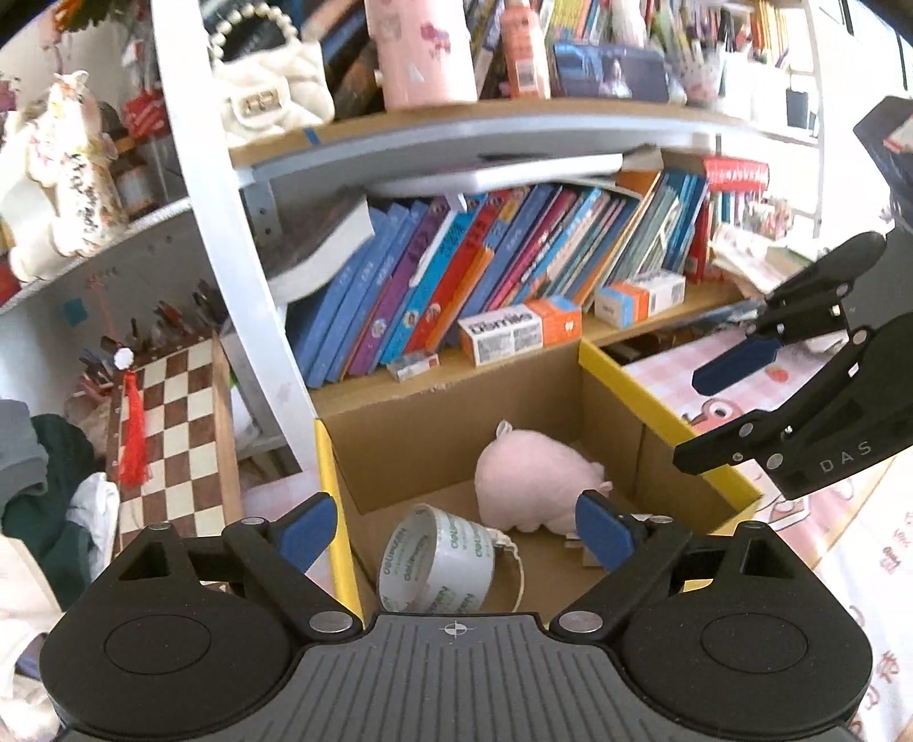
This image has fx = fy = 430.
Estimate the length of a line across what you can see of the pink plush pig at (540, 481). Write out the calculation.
True size ≈ 7.8 cm
Edge pixels: (517, 530), (560, 442)
Size in pixels = √((560 - 517)² + (530 - 442)²) = 98 px
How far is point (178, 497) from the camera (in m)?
0.31
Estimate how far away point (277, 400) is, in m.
0.39
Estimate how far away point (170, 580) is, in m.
0.06
